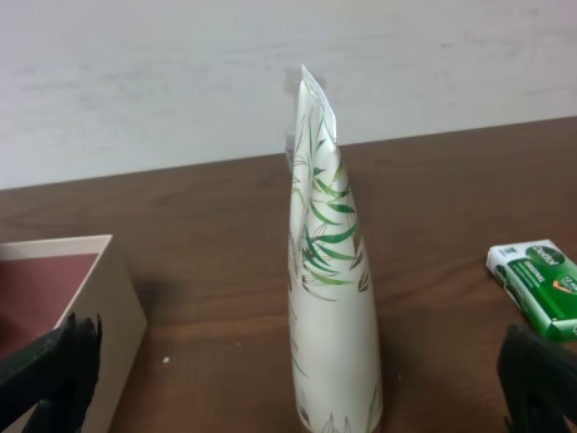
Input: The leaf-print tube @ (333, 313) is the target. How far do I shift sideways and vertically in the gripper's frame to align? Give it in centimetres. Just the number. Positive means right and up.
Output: [+1.5, -4.4]
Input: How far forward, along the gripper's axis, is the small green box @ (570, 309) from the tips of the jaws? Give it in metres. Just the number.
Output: 0.150
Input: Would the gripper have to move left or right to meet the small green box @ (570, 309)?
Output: right
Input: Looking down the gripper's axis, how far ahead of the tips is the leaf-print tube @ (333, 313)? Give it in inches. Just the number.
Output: 2.7
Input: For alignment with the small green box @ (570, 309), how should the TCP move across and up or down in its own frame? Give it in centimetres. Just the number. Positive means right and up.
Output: [+18.4, -10.7]
